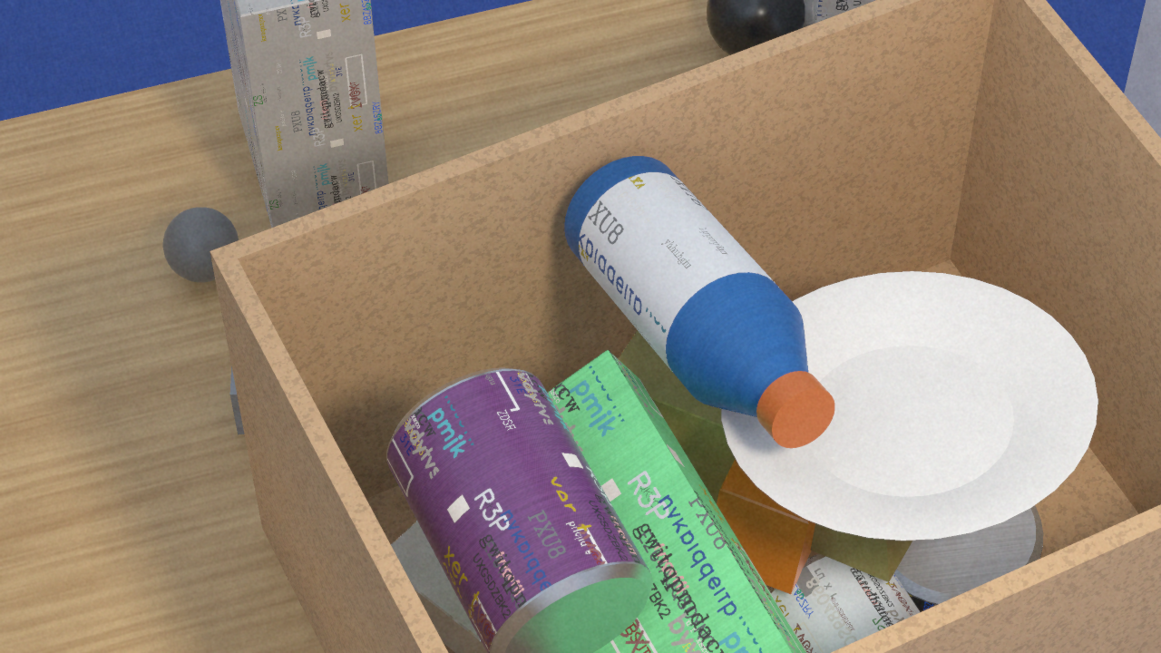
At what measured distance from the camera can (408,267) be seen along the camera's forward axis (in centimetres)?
119.6

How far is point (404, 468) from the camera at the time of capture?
3.619 feet

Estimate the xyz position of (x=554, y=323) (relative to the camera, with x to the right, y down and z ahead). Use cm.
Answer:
(-1.3, -0.2, 128.3)

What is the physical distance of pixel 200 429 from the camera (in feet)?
4.429

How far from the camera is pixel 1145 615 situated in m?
1.111

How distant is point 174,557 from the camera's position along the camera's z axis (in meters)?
1.304

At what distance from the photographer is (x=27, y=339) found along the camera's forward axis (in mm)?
1385

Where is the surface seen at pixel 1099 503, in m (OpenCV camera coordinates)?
(0.258, 0.088, 1.316)

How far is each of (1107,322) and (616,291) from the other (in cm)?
25.7

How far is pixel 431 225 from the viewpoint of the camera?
118.1 centimetres

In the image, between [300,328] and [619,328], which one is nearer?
[300,328]

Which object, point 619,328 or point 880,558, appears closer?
point 880,558

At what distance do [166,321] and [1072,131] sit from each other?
48.2 cm

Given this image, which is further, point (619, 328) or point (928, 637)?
point (619, 328)

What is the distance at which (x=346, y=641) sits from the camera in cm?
119.1

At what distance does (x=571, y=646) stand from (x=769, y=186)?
290 mm

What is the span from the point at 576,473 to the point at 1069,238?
317 mm

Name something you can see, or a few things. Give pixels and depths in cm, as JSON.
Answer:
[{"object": "plate", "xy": [927, 409], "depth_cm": 115.4}, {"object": "can", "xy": [517, 516], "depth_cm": 106.5}]
